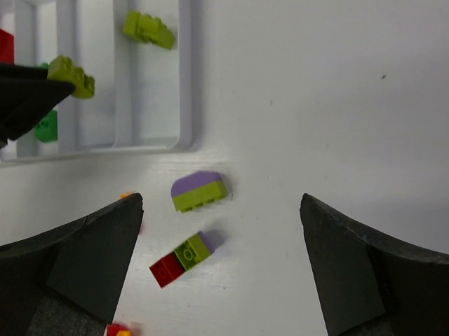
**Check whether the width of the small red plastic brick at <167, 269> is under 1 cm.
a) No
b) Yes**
a)

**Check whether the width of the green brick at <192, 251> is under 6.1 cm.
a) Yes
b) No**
a)

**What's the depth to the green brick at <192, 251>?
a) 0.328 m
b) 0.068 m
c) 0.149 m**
a)

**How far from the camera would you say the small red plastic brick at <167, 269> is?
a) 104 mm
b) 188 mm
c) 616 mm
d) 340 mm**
d)

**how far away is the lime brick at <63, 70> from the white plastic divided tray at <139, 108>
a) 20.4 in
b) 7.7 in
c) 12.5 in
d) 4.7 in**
d)

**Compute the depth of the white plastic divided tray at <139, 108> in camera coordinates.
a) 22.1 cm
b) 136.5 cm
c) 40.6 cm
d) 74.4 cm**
c)

